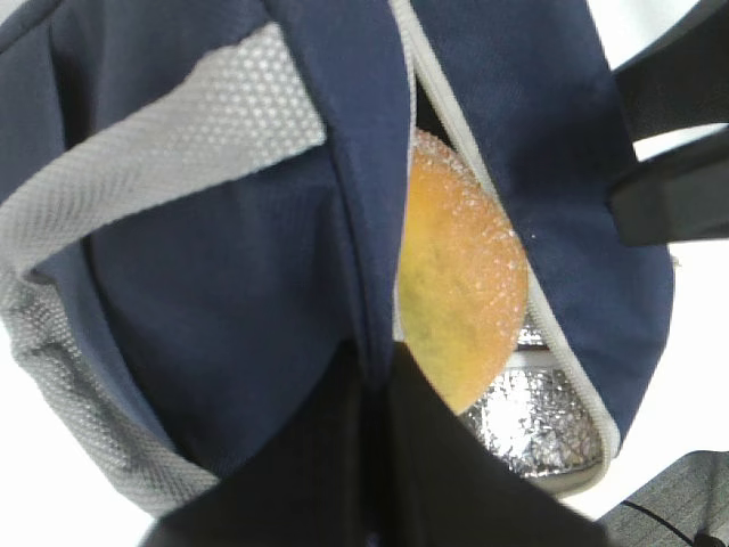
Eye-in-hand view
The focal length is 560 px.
Question: Kindly provide the distance between point (378, 374) and point (563, 514). [centimetres] Round it.
Answer: Approximately 4 centimetres

Question: Kindly provide the distance between point (268, 473) and point (648, 449). [centimetres] Round it.
Answer: Approximately 37 centimetres

Question: Kindly provide the distance between point (706, 316) and point (371, 369). [centimetres] Round it.
Answer: Approximately 36 centimetres

